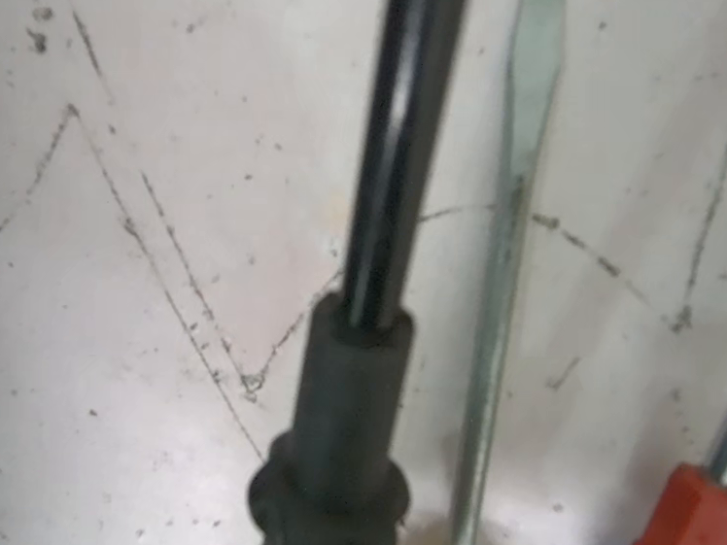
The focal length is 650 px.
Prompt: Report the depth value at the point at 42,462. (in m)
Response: 0.12m

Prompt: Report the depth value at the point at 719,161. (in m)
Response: 0.11m

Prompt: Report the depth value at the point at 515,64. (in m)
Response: 0.10m

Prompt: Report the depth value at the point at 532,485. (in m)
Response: 0.12m

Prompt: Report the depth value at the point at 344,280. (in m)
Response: 0.06m

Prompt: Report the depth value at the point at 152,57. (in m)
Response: 0.11m

